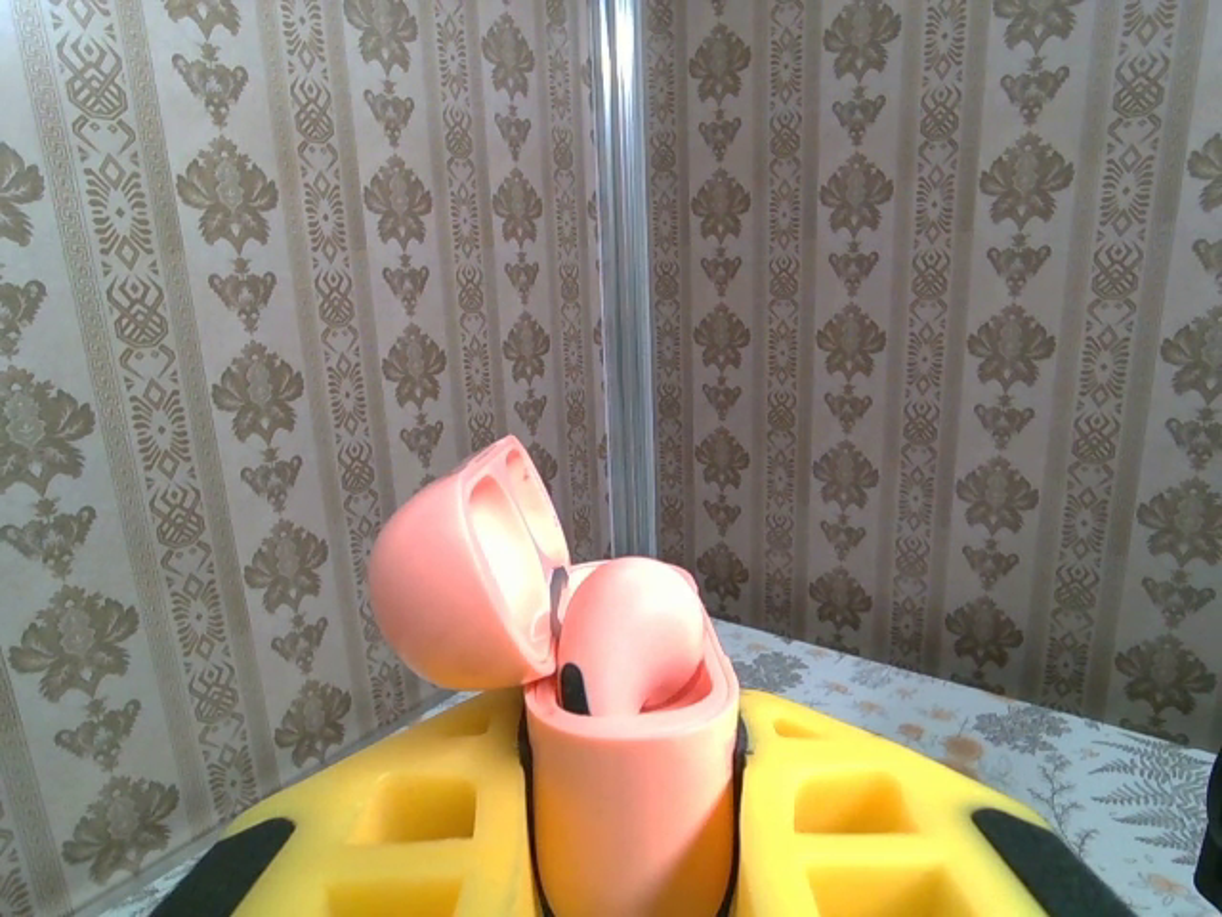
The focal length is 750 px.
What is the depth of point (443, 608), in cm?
6.4
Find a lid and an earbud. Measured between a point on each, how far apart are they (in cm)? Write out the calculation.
Lid: at (468, 554), depth ≈ 6.4 cm
Earbud: at (631, 650), depth ≈ 7.2 cm
Offset in the image plane ≈ 1.7 cm
Depth offset = 7.2 − 6.4 = 0.8 cm
Straight-line distance = √(offset in the image plane² + depth offset²) = √(1.7² + 0.8²) = 1.9 cm
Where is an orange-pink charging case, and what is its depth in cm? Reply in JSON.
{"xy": [634, 791], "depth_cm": 6.4}
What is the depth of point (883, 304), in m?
0.69
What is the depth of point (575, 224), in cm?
79.2
